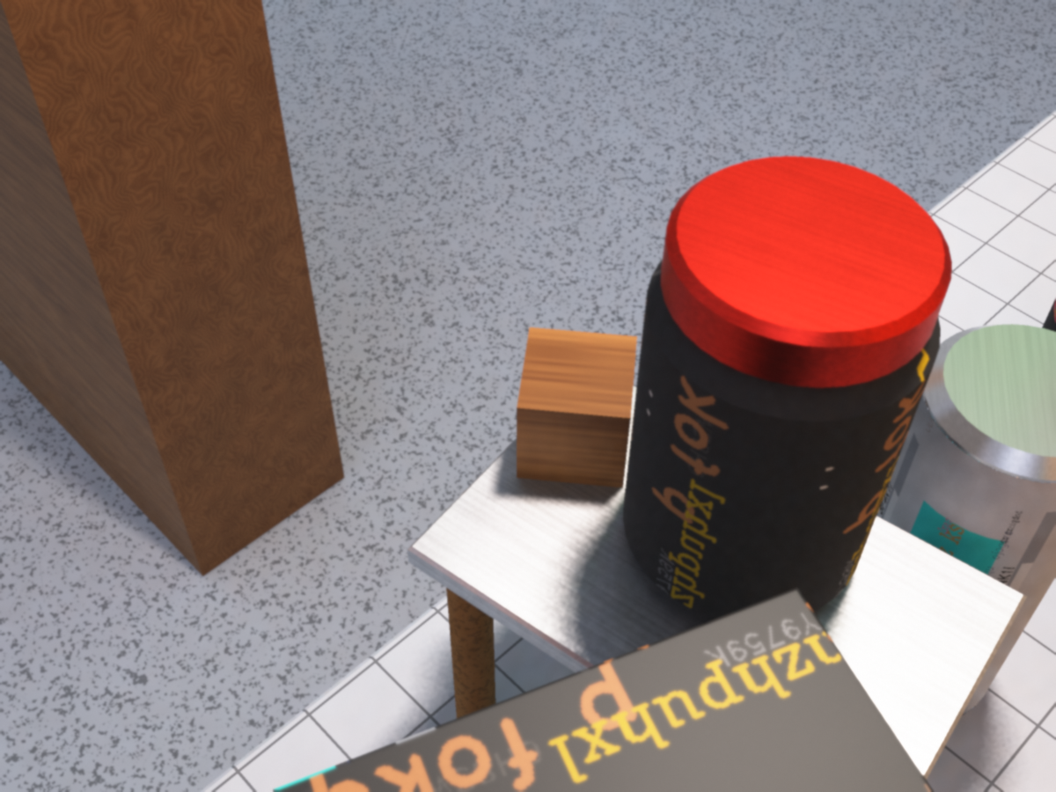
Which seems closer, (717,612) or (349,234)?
(717,612)

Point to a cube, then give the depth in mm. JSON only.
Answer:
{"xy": [575, 407], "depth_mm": 303}

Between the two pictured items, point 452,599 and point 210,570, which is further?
point 210,570

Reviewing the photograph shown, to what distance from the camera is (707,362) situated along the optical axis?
238 millimetres

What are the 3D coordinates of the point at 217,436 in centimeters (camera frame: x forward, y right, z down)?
(120.2, -30.8, 4.1)

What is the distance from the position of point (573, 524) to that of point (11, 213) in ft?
3.030

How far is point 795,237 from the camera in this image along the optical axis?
0.780 ft

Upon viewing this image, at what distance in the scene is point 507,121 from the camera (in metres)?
1.875

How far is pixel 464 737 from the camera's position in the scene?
0.182 metres

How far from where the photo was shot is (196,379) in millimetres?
1134

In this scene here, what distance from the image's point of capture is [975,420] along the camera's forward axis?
0.296 meters

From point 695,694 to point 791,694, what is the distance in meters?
0.015

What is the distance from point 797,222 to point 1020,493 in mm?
103

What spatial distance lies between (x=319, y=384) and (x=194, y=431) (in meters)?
0.153

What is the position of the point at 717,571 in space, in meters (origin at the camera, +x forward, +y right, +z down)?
(0.276, 0.043, 0.040)

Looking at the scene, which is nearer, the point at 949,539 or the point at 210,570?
the point at 949,539

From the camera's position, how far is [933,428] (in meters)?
0.304

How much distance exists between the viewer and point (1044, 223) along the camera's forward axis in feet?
1.811
